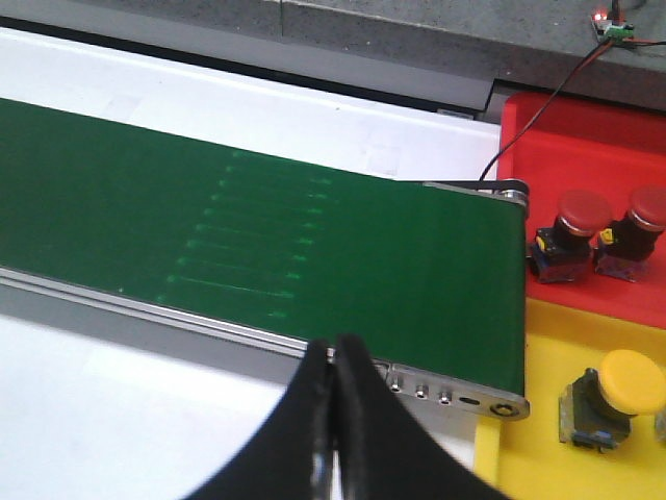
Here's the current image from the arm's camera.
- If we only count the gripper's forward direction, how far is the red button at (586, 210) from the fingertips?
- Approx. 0.255 m
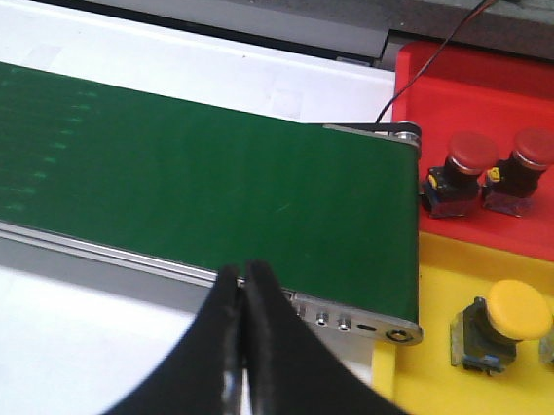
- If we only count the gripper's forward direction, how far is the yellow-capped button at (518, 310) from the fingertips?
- Approx. 0.146 m
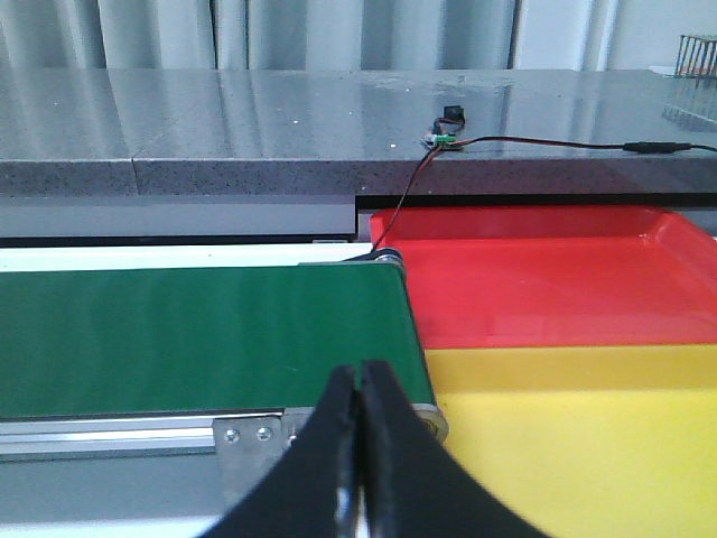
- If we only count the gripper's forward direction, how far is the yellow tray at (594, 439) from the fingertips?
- Approx. 0.184 m
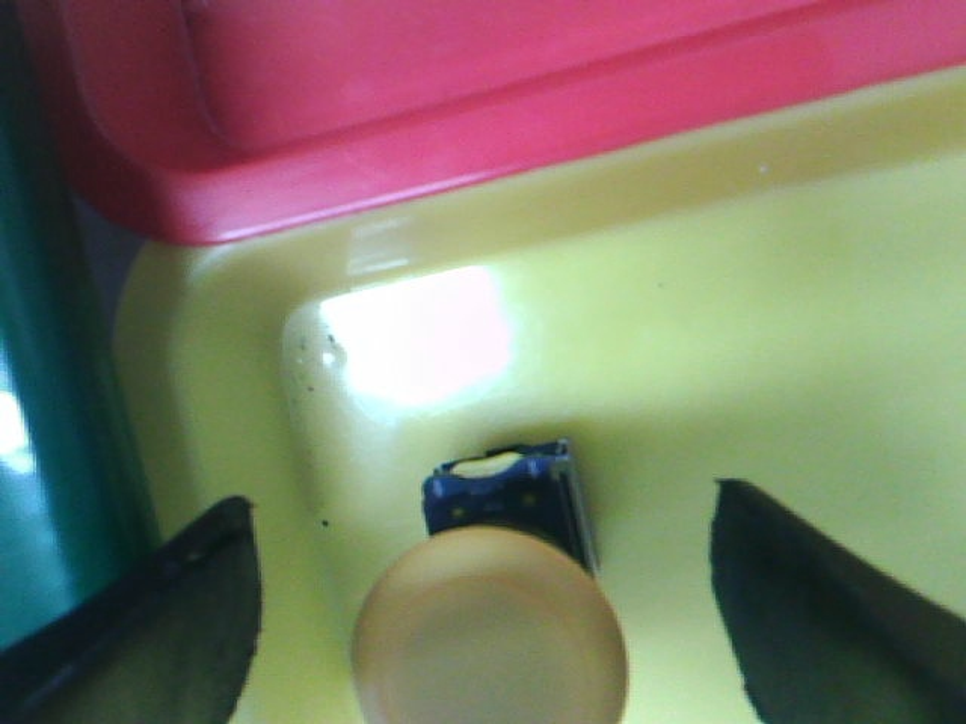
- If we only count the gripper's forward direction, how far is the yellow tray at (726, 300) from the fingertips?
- Approx. 0.063 m
